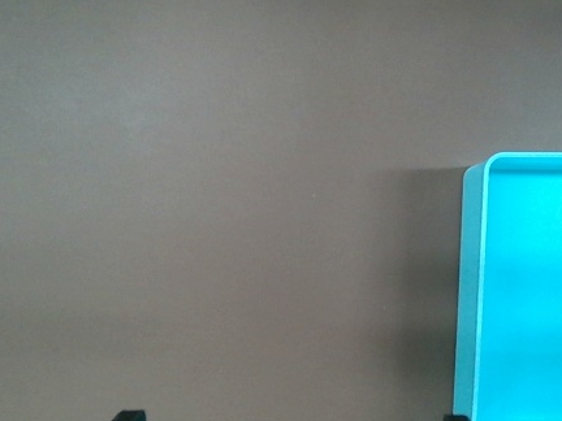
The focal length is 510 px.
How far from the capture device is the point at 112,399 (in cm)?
53.8

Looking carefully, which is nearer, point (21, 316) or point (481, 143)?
point (481, 143)

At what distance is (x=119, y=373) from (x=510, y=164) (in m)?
0.44

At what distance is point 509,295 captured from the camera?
486mm

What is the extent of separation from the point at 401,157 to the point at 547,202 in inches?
6.00

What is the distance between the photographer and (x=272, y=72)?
0.50 meters

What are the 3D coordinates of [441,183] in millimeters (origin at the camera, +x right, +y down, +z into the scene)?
(159, -26, 487)

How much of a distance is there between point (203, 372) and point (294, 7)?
0.38 metres

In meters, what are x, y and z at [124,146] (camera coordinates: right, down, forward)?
(-0.153, -0.062, 0.517)

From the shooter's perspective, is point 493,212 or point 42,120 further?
point 42,120

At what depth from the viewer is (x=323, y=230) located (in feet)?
1.65

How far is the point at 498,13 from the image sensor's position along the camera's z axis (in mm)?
471

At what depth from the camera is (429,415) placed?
19.80 inches

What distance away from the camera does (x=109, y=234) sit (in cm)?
52.5

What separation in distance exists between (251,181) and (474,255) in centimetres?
22.3

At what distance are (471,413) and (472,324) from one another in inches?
3.07

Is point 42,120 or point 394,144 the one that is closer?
point 394,144

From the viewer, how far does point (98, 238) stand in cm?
52.7

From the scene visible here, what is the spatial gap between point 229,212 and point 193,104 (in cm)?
11.0

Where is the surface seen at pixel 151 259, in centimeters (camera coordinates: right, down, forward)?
(-13.0, 5.0, 52.2)

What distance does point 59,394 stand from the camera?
0.54 meters
